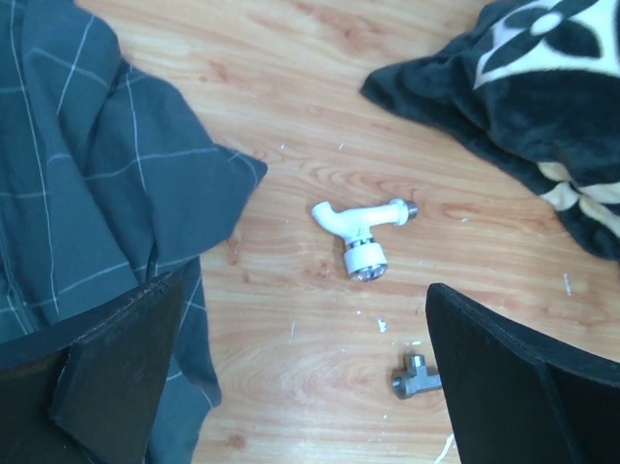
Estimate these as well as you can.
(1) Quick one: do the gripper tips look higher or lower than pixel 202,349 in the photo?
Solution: higher
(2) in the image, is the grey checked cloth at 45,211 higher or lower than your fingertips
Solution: higher
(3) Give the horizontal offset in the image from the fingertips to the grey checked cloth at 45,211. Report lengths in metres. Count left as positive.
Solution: +0.206
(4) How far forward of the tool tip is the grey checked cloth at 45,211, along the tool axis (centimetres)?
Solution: 13.8
